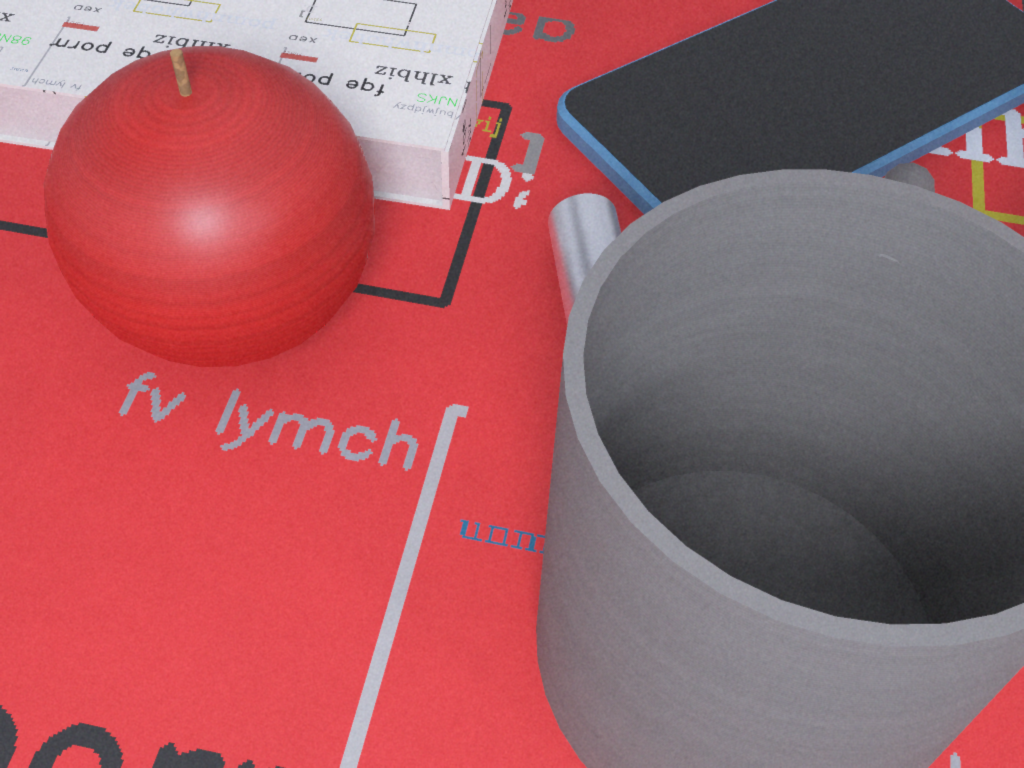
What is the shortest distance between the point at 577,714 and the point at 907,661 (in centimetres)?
8.4

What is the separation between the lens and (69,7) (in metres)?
0.338

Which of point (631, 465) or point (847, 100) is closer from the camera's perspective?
point (631, 465)

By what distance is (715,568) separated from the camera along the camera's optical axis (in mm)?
155

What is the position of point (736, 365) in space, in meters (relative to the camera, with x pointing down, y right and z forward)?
(-0.004, 0.046, 0.239)

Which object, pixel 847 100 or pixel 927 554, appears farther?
pixel 847 100

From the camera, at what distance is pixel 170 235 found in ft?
0.787

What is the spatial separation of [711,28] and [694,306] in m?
0.174

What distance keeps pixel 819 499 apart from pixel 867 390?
0.133 feet

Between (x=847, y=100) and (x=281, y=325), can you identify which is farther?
(x=847, y=100)

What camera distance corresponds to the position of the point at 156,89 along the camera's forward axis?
9.77 inches

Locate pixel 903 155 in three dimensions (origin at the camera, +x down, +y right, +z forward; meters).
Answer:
(-0.065, 0.111, 0.333)

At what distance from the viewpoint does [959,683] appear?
0.532 feet

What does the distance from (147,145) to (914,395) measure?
0.529 feet

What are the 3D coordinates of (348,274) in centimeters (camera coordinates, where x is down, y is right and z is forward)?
(-2.5, -3.7, 26.7)

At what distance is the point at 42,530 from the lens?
262mm

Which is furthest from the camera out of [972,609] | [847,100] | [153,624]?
[847,100]

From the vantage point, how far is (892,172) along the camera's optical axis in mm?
222

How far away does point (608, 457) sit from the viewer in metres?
0.164

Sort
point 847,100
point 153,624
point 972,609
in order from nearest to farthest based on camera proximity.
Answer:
point 972,609 → point 153,624 → point 847,100

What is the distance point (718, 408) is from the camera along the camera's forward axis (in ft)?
0.823

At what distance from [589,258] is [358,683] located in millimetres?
116

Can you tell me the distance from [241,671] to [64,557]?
50mm
